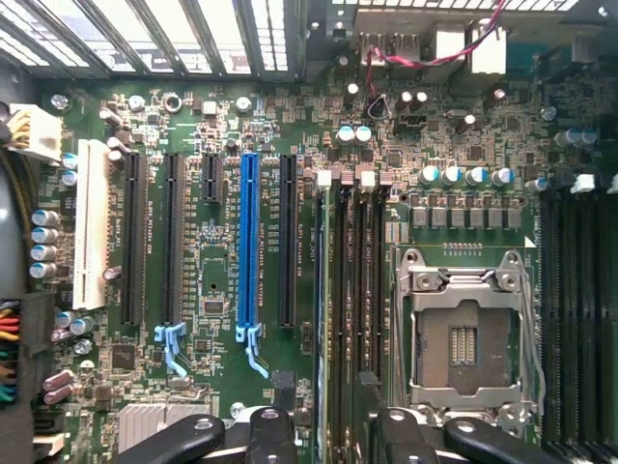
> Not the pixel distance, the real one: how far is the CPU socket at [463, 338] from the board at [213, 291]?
Just about 5.4 inches.
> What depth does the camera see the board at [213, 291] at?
Roughly 8.1 inches.
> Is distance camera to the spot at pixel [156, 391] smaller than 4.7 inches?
no
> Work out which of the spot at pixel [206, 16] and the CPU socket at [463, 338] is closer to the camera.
The spot at pixel [206, 16] is closest.
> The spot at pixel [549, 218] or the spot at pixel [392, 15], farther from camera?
the spot at pixel [549, 218]
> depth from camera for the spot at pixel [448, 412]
7.9 inches from the camera.
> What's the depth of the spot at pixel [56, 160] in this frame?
It's about 7.9 inches away.
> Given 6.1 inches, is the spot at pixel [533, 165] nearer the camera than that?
no
